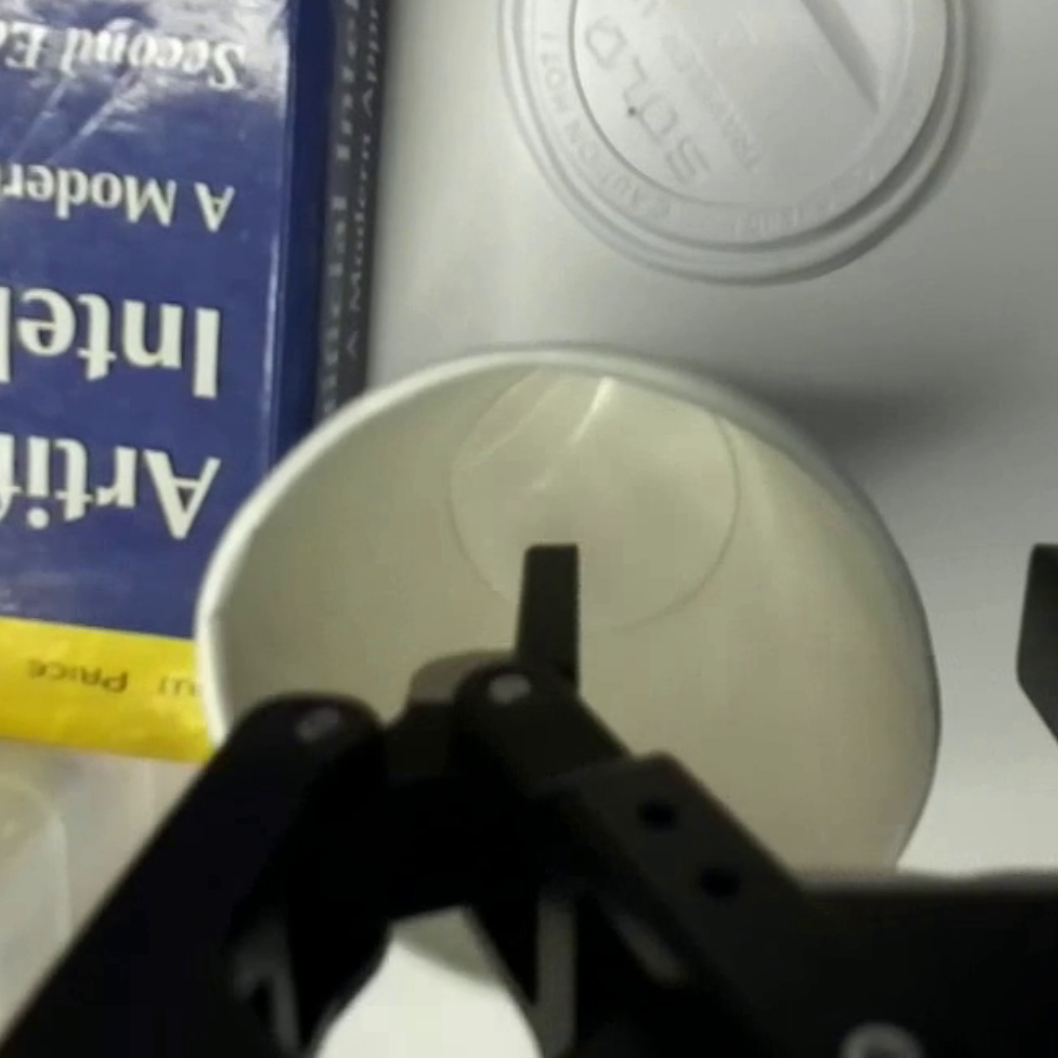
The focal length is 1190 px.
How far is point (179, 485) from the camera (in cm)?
19.8
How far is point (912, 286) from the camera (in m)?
0.240
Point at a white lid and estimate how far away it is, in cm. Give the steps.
Position in the image: (734, 38)
Opposite edges: (508, 86), (963, 86)
Size in the image = 963 - 508 = 455 px
Actual size ≈ 8.6 cm
Distance from the camera = focal length × actual size / size in the image = 1190 × 8.6 / 455 = 22.5 cm
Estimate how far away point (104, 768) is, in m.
0.207
